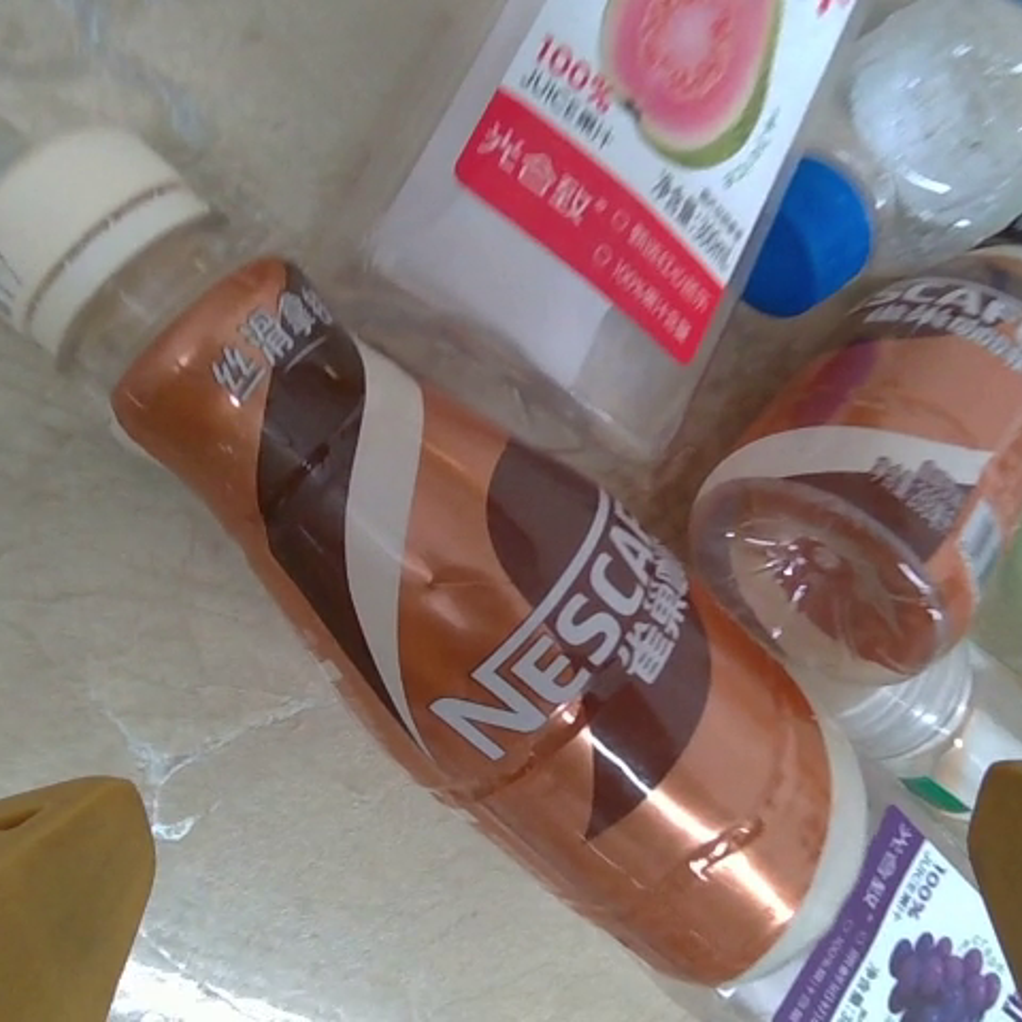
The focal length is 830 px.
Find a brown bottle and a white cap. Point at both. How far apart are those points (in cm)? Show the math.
Brown bottle: at (526, 650), depth ≈ 11.3 cm
White cap: at (92, 196), depth ≈ 10.7 cm
Difference across the image ≈ 8.3 cm
Depth difference = 11.3 − 10.7 = 0.6 cm
Straight-line distance = √(difference across the image² + depth difference²) = √(8.3² + 0.6²) = 8.3 cm
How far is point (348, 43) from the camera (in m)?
0.155
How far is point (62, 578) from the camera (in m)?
0.135
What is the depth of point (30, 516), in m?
0.132
